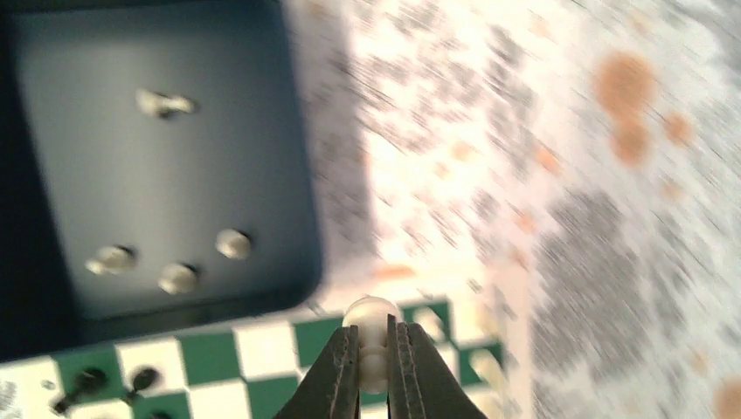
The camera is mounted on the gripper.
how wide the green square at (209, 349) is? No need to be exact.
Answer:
about 3 centimeters
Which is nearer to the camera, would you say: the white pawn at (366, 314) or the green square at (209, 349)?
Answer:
the white pawn
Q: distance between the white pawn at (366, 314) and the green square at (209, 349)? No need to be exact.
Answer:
about 19 centimeters
